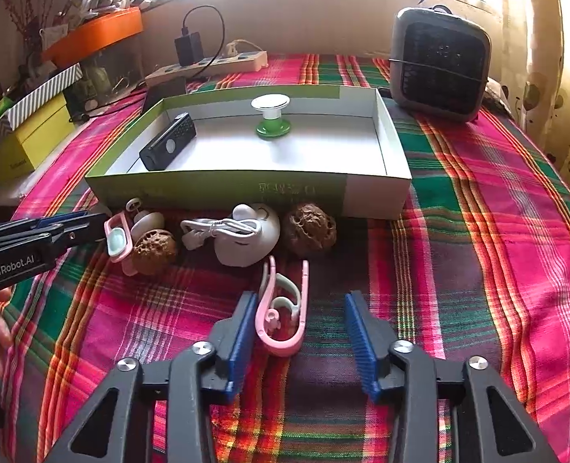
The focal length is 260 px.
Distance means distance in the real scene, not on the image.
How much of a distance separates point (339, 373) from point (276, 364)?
0.096 ft

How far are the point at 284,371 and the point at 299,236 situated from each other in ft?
0.217

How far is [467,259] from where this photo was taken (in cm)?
13.2

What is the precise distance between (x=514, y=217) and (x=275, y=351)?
0.205 meters

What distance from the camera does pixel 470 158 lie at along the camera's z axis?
0.198 metres

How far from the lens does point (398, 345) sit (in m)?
0.075

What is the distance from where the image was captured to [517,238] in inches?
5.34

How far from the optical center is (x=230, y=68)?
15.39 inches

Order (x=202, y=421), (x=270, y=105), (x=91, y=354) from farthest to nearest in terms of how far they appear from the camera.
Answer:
(x=270, y=105) > (x=91, y=354) > (x=202, y=421)

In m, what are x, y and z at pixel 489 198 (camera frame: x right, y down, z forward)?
(0.167, -0.028, 0.163)

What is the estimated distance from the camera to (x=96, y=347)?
0.113 meters

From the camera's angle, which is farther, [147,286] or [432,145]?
[432,145]

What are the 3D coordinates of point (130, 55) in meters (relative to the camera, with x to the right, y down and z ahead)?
(-0.401, -0.445, 0.459)

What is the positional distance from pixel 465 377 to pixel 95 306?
7.70 inches

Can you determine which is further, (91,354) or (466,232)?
(466,232)

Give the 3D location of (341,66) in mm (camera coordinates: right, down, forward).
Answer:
(100, -303, 396)

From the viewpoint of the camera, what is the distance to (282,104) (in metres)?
0.206

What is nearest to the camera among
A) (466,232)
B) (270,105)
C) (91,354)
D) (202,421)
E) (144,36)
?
(202,421)

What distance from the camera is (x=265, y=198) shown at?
157 millimetres

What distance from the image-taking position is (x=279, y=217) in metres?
0.146

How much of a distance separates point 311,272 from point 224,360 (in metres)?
0.077

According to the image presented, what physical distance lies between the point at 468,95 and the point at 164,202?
1.053ft

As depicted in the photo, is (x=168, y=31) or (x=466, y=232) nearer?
(x=466, y=232)
